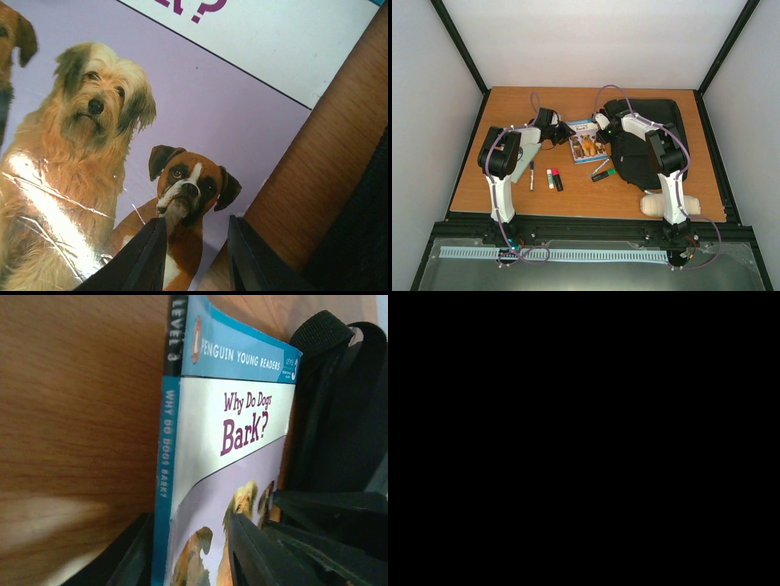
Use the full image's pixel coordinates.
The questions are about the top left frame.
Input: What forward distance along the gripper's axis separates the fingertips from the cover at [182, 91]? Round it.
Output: Close to 0.02 meters.
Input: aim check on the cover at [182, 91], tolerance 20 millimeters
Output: no
